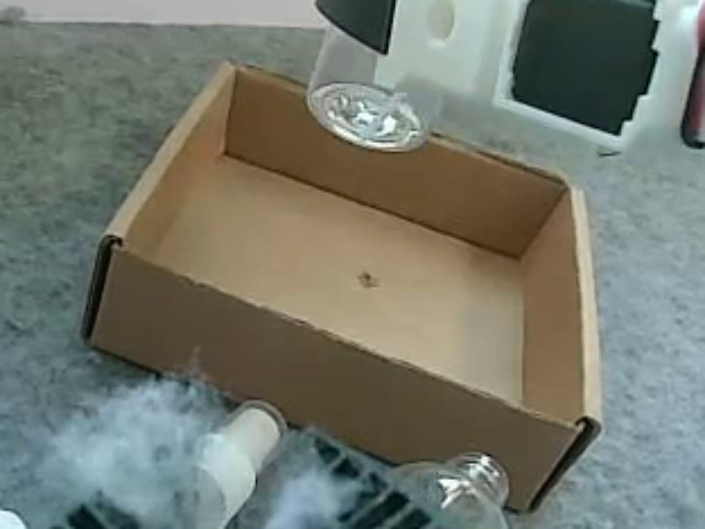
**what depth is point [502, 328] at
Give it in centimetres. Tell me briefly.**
Point [502, 328] lies at roughly 40.0cm from the camera.

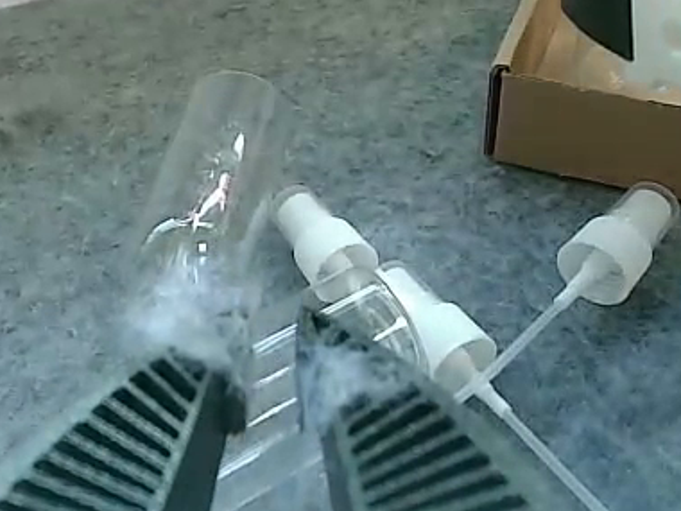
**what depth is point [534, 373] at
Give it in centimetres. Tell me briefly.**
Point [534, 373] lies at roughly 24.6cm from the camera.

